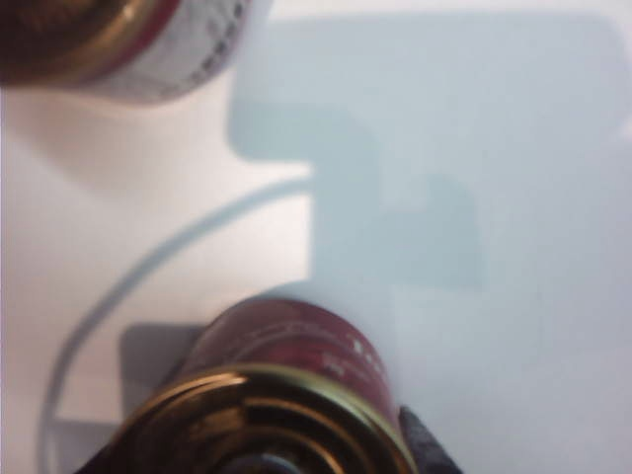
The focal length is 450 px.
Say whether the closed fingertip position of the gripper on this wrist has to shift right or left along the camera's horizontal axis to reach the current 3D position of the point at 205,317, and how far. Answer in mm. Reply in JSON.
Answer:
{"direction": "left", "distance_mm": 20}

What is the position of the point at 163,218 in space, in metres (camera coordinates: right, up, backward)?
(-0.038, 0.004, -0.107)

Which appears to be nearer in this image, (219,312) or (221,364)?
(221,364)

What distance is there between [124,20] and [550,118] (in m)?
0.081

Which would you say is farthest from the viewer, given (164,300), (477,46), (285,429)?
(164,300)

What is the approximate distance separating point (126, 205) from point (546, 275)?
98 mm

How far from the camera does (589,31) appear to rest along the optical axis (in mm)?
89

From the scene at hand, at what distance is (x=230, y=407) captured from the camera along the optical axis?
0.071m

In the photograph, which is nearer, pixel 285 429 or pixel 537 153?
pixel 285 429

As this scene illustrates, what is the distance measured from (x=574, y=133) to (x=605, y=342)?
0.048 m

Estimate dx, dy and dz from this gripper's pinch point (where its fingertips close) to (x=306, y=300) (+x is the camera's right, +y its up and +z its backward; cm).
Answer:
(0.5, 2.1, -1.2)

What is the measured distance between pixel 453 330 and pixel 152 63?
0.274 ft

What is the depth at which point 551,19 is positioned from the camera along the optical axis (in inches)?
3.50

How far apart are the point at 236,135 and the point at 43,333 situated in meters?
0.073

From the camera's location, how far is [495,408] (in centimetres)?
10.9

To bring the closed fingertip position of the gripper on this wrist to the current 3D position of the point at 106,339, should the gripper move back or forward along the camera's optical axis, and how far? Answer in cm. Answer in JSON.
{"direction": "forward", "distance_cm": 2.0}

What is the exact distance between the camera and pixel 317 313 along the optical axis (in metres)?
0.100

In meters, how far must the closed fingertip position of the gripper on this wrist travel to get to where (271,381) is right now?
0.030

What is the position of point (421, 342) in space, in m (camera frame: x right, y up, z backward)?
(0.024, -0.025, -0.107)

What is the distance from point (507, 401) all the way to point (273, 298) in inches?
2.41

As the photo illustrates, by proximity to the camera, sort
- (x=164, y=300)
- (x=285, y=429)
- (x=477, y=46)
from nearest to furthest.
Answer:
(x=285, y=429) < (x=477, y=46) < (x=164, y=300)

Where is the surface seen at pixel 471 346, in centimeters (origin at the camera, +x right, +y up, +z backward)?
(3.5, -2.6, -10.6)

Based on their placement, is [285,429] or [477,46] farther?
[477,46]

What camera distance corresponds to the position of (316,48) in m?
0.095

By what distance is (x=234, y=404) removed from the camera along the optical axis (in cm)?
7.0

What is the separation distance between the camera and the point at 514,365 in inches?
4.18

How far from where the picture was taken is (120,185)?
0.106m
